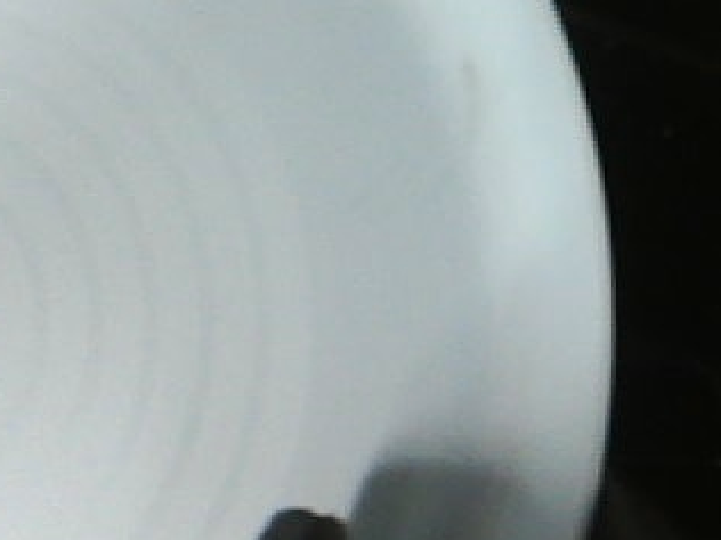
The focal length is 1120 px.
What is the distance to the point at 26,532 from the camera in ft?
0.474

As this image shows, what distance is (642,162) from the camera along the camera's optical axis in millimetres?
136

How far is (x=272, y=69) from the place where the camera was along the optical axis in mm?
144

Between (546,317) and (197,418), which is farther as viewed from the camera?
(197,418)

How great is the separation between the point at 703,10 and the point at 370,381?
0.061 m

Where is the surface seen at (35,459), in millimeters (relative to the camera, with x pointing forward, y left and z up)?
(146, 41, -24)

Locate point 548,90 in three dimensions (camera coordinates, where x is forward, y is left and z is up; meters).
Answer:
(0.116, -0.020, 0.019)

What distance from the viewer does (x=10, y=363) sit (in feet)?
0.488

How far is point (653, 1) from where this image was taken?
0.138 meters

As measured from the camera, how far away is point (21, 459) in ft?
0.480

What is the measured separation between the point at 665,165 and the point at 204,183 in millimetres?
58

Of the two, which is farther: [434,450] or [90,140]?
[90,140]

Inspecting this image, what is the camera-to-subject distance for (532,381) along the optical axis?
11.6cm

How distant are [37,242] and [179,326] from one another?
0.023 m

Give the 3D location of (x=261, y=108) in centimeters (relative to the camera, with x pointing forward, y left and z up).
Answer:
(14.4, 1.3, 2.1)

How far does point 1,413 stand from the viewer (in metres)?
0.148

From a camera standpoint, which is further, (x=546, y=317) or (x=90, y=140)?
(x=90, y=140)

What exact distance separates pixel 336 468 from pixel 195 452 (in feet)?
0.066

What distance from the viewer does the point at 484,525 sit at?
11.5cm

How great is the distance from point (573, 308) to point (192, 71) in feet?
0.205
